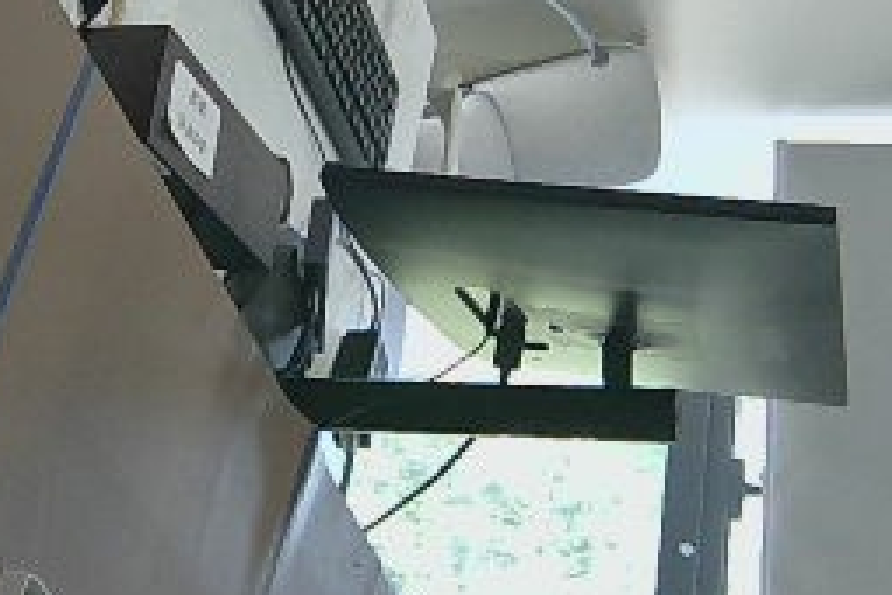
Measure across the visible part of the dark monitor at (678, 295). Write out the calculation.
Real size ≈ 31.3 cm
Endpoints: (385, 270), (841, 309)
Size in pixels = sqrt((841 - 385)^2 + (309 - 270)^2) = 458 px
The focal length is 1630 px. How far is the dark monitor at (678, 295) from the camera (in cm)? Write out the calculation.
Depth = focal length * real size / size in pixels = 1630 * 31.3 / 458 = 111.4 cm
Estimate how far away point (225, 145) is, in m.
1.084
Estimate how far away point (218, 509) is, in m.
0.980
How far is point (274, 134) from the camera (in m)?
1.348
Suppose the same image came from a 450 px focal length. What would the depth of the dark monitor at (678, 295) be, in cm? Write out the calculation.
Depth = focal length * real size / size in pixels = 450 * 31.3 / 458 = 30.8 cm
